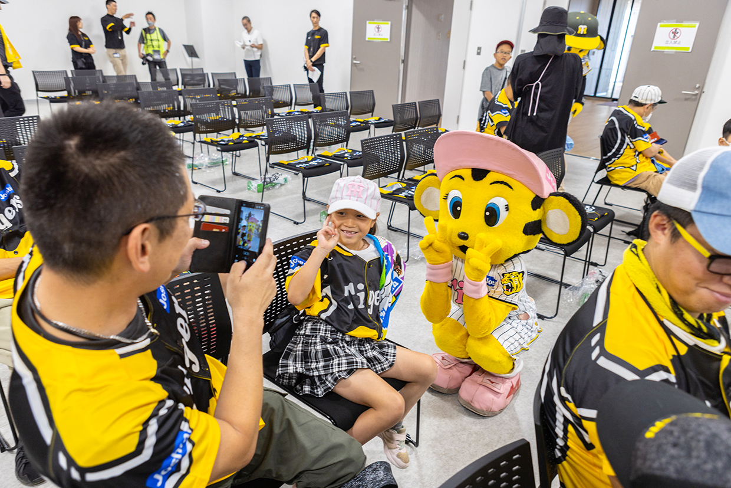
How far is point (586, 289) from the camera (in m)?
3.230
